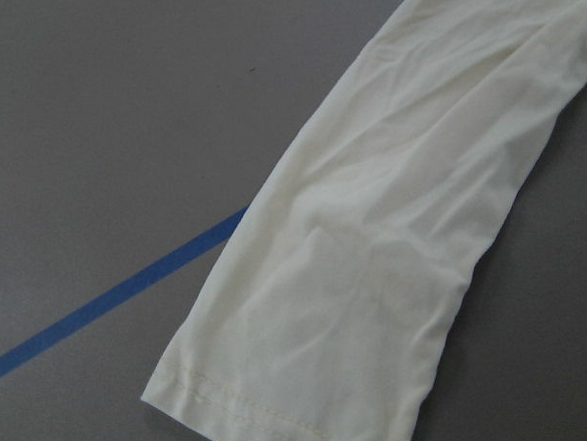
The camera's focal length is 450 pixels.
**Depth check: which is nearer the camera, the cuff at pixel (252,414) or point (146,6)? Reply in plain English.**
Comparing the cuff at pixel (252,414) and point (146,6), the smaller distance from the camera belongs to the cuff at pixel (252,414).

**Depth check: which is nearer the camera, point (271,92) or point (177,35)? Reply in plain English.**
Comparing point (271,92) and point (177,35), the smaller distance from the camera belongs to point (271,92).

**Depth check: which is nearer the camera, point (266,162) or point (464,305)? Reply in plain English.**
Comparing point (266,162) and point (464,305), the smaller distance from the camera belongs to point (464,305).

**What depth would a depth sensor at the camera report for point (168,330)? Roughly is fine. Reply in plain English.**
From the viewpoint of this photo, point (168,330) is 8 inches away.

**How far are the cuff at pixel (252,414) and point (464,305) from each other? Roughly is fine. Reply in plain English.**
The distance from the cuff at pixel (252,414) to point (464,305) is 4 inches.

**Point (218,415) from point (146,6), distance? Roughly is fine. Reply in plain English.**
As the crow flies, point (218,415) to point (146,6) is 10 inches.

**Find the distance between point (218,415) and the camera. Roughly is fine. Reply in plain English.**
The estimated depth of point (218,415) from the camera is 7 inches.

